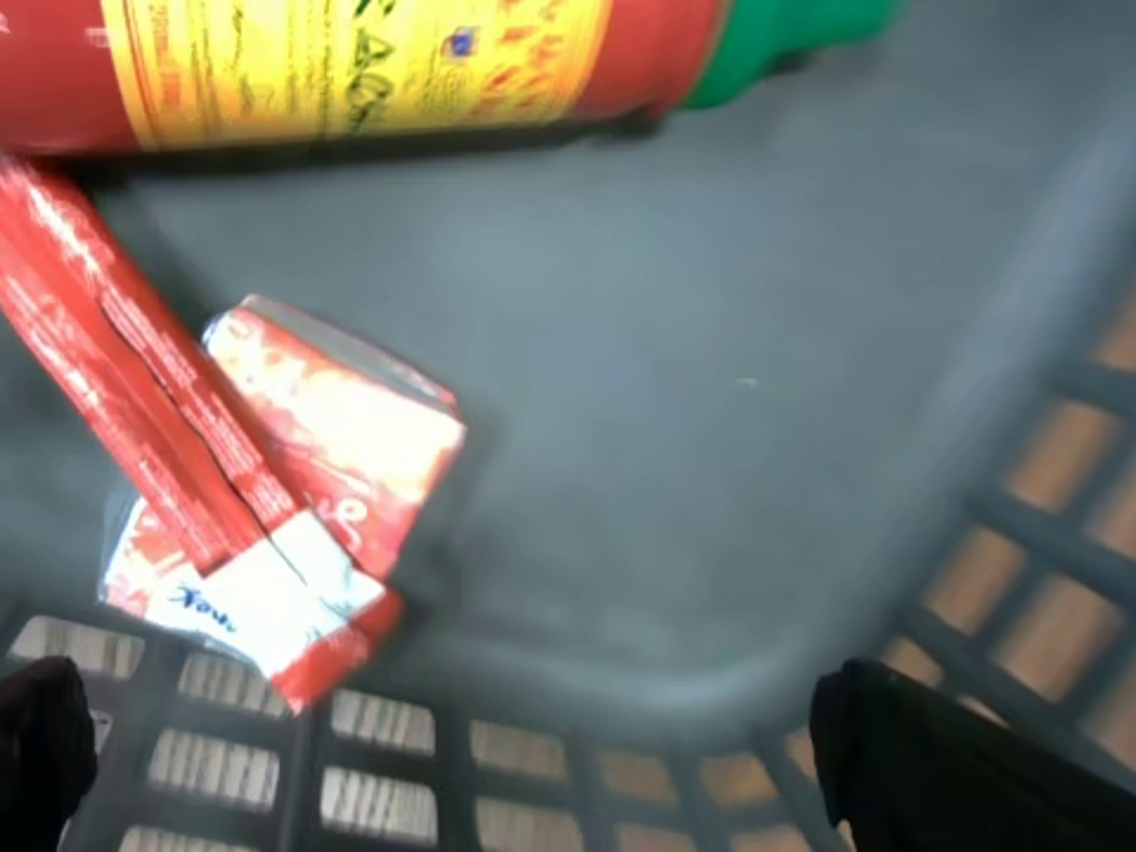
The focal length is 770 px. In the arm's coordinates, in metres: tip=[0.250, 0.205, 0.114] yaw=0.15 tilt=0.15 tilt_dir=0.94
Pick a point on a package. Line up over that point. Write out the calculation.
Package: at (358, 417)
Going straight down, the gripper lands at: (422, 476)
Error right in the picture ≈ -0.013 m
Error up in the picture ≈ 0.013 m
Picture right, in the arm's axes = (cos(yaw), sin(yaw)) = (cos(0.15), sin(0.15)) = (0.989, 0.149)
Picture up, in the arm's axes = (-sin(yaw), cos(yaw)) = (-0.149, 0.989)
Move = error right × picture right + error up × picture up = -0.013 × (0.989, 0.149) + 0.013 × (-0.149, 0.989) = (-0.015, 0.011) m
New position = tip + move = (0.250, 0.205) + (-0.015, 0.011) = (0.235, 0.216) m
Distance to move = √((-0.015)² + 0.011²) = 0.019 m
Already lined up (within 0.02 m)? 0.019 < 0.02, so yes
